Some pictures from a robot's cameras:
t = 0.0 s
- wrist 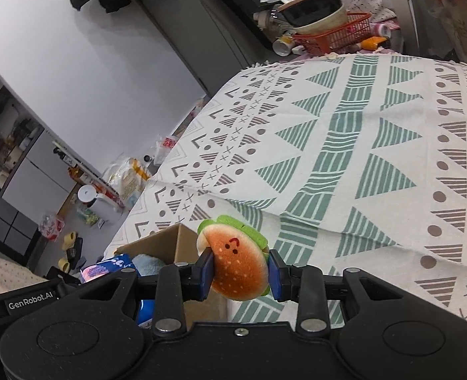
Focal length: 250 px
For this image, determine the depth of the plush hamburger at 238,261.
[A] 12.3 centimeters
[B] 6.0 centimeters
A
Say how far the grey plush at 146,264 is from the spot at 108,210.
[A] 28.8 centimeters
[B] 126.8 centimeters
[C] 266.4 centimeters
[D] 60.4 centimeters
B
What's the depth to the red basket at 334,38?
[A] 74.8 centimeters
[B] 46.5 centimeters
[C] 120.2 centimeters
B
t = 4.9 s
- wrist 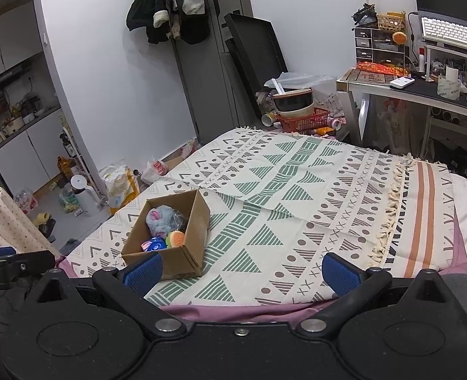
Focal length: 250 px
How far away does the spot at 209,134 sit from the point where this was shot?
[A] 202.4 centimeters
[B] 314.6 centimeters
A
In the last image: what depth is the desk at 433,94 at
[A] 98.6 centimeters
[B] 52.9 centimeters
B
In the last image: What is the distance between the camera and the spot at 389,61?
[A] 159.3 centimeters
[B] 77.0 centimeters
B
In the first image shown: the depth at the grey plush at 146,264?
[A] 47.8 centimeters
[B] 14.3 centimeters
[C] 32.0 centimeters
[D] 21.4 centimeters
C
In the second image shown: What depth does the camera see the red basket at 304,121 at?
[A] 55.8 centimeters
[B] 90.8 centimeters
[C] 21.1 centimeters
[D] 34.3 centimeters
B
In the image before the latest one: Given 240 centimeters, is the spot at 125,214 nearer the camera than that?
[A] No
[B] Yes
B
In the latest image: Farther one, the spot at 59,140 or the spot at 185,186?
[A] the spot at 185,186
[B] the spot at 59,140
B
